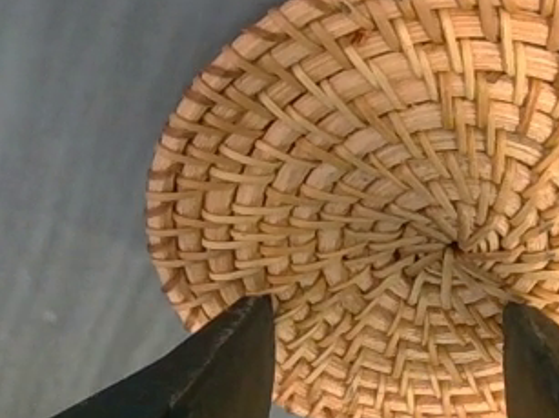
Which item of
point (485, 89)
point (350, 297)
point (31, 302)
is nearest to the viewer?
point (485, 89)

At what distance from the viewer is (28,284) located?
6.51 inches

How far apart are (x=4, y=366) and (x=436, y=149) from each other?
0.110 meters

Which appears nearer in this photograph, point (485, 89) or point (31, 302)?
point (485, 89)

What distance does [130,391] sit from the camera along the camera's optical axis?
10.1 centimetres

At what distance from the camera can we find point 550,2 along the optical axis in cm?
11.1

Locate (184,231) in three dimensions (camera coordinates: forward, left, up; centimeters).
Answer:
(14.3, 1.6, -0.4)

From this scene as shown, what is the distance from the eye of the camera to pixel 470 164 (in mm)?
126

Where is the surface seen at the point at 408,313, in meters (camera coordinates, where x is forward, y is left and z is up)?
(0.147, -0.025, -0.020)

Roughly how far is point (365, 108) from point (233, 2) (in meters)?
0.026

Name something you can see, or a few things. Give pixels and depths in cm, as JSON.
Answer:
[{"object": "woven coaster", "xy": [448, 189], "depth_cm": 13.0}]

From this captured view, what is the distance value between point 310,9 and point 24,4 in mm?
46

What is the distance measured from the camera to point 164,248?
146 millimetres

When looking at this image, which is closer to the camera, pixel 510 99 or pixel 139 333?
pixel 510 99

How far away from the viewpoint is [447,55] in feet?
0.384

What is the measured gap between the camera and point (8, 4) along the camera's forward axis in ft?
0.429

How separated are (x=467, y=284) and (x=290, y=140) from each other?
4.2 centimetres

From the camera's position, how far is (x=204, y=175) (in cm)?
13.6
